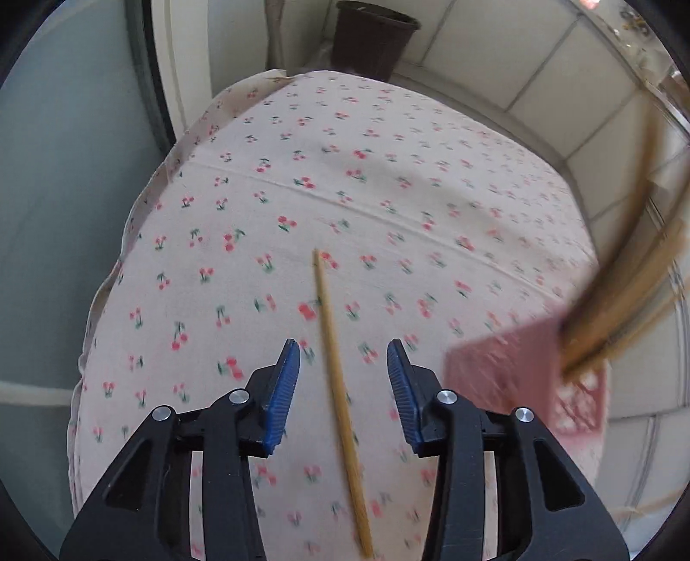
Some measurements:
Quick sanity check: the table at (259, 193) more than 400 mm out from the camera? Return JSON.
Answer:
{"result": false}
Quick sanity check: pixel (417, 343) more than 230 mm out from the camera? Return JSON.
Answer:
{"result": false}
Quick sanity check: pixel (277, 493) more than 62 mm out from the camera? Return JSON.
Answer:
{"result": true}
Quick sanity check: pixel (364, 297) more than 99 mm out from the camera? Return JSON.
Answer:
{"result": true}
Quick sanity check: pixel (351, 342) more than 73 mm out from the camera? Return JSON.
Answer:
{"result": true}
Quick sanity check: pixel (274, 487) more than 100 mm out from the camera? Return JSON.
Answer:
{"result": true}
